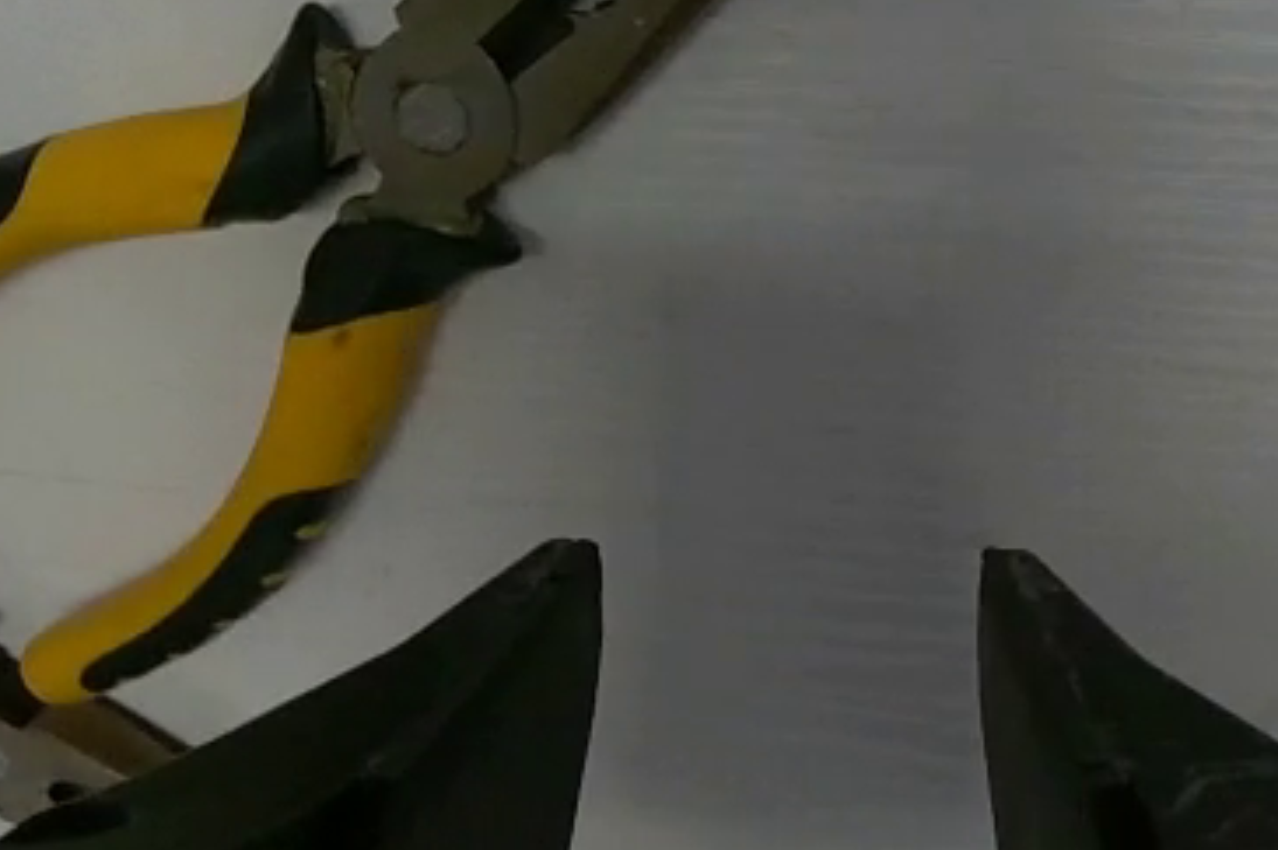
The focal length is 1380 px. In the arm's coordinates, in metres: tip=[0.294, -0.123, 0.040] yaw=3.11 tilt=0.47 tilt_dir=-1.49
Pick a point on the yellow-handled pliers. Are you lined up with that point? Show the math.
Yellow-handled pliers: pixel (495, 68)
Going straight down, the gripper lands at: (804, 466)
Error right in the image ≈ -0.031 m
Error up in the image ≈ 0.051 m
Image right, in the arm's axes = (cos(yaw), sin(yaw)) = (cos(3.11), sin(3.11)) = (-1.000, 0.032)
Image up, in the arm's axes = (-sin(yaw), cos(yaw)) = (-0.032, -1.000)
Move = error right × image right + error up × image up = -0.031 × (-1.000, 0.032) + 0.051 × (-0.032, -1.000) = (0.029, -0.052) m
New position = tip + move = (0.294, -0.123) + (0.029, -0.052) = (0.323, -0.175) m
Length of the move = √(0.029² + (-0.052)²) = 0.060 m
Lined up (within 0.02 m)? 0.060 ≥ 0.02, so no
